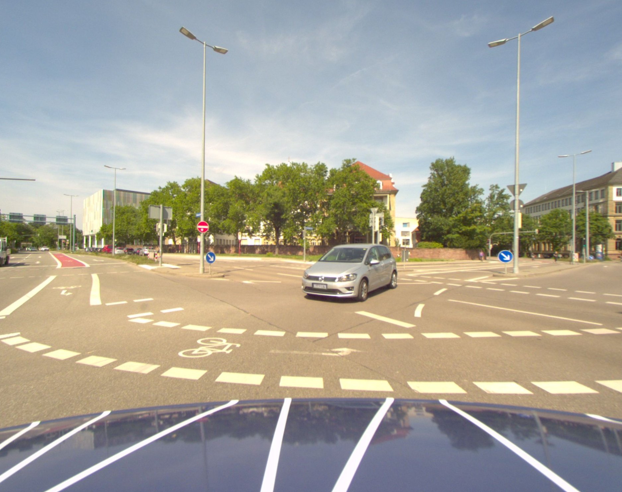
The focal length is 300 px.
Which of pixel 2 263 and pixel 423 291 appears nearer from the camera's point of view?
pixel 423 291

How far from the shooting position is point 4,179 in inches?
636

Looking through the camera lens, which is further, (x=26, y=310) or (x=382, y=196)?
(x=382, y=196)

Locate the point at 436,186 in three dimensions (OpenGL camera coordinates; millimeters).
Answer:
(26871, 12786, -67975)

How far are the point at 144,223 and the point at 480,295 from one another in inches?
2927

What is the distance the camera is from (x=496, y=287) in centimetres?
1193

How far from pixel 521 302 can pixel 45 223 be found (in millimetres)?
70979

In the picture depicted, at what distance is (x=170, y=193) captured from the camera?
7301cm

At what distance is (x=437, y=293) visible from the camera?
1033 cm

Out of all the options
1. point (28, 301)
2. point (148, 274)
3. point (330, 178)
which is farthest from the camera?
point (330, 178)

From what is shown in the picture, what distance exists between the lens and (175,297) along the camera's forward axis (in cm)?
947

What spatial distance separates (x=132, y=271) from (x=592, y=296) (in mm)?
22228

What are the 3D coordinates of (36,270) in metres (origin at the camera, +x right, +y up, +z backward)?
(-19.26, -1.70, -19.66)

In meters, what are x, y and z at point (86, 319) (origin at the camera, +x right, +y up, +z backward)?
(-5.22, -1.71, -6.58)

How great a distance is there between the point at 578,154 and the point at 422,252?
27349 millimetres

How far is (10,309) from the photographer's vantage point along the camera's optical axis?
7.62m

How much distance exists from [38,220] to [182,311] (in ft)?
214

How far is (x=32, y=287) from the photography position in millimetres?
11656

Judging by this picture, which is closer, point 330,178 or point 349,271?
point 349,271

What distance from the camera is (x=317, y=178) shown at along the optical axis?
57.9 meters

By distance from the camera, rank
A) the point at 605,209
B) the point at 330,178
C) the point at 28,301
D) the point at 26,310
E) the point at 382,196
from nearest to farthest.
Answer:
the point at 26,310 < the point at 28,301 < the point at 330,178 < the point at 382,196 < the point at 605,209

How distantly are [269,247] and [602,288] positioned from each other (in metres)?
55.4

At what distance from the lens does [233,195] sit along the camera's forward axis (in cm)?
6441
